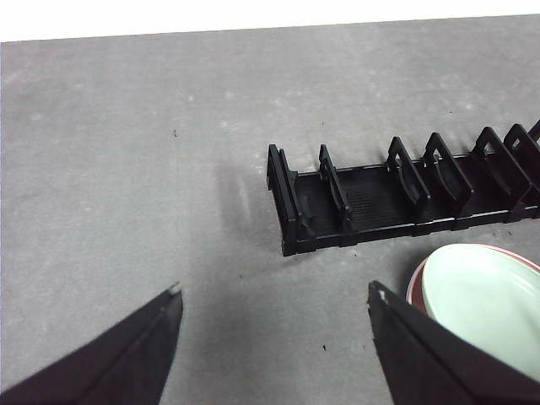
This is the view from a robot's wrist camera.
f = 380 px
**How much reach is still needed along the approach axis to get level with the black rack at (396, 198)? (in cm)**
38.5 cm or so.

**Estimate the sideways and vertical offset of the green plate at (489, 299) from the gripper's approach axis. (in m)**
Move the gripper 0.246 m right and 0.190 m down.

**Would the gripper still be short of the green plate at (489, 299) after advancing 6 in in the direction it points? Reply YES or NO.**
YES.

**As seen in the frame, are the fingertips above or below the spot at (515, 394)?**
The fingertips appear above the spot at (515, 394) in the frame.

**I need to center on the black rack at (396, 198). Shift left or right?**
Hmm, right.

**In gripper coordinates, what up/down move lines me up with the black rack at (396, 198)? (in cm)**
The gripper's vertical error to the black rack at (396, 198), expressed in its own frame, is 10.6 cm down.

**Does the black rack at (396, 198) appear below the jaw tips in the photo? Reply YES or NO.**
NO.

